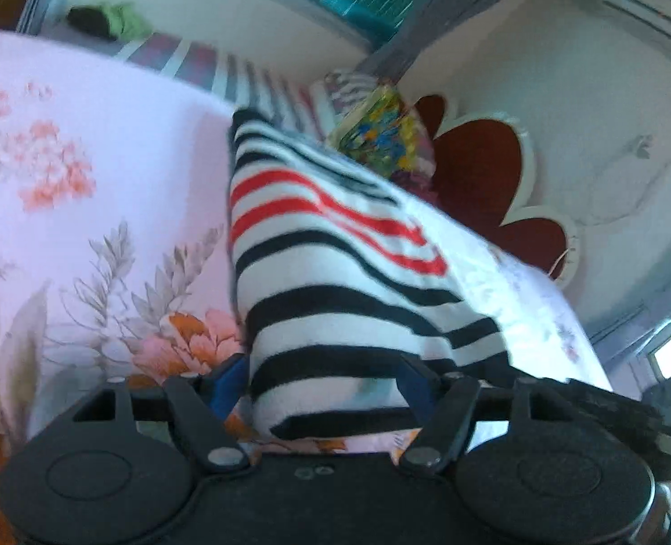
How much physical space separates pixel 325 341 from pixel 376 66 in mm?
1838

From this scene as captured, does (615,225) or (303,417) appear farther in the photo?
(615,225)

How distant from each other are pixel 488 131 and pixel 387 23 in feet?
2.750

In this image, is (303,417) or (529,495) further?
(303,417)

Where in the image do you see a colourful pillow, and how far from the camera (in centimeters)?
[379, 132], 125.7 centimeters

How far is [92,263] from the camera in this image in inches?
5.57

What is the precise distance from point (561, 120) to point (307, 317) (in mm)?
1595

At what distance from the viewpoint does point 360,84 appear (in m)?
1.375

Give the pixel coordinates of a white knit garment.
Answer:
[316,254]

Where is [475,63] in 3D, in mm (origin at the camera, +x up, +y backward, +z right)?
(1225, -1570, 821)

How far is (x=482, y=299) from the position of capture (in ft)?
1.586

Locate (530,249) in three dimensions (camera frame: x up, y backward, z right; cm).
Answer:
(9.6, -117.6, 77.7)

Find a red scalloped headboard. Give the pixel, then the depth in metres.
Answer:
(483,168), 1.397 metres

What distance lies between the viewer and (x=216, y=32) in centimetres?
123.1

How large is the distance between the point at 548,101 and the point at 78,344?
1773mm

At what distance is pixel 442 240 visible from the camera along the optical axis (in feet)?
1.724

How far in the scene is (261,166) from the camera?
9.29 inches

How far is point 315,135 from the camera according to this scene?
4.039ft

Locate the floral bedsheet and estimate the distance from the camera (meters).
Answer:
[87, 200], 0.159 meters

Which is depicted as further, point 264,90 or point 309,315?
point 264,90

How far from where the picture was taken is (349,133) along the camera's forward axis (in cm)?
125.9
